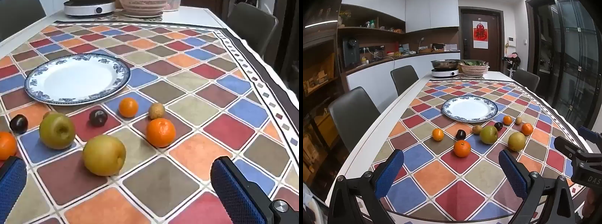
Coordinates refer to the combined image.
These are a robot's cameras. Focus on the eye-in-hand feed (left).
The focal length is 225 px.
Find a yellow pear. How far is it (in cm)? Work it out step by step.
Location: (103, 154)
Edges: (82, 151), (125, 159)
Span in the image = √((125 - 82)² + (159 - 151)²) = 44 px
Real span ≈ 4.8 cm
Distance = focal length · real span / span in the image = 225 · 4.8 / 44 = 24.5 cm
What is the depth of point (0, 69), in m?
0.517
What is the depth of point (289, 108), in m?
0.347
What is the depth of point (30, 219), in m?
0.196
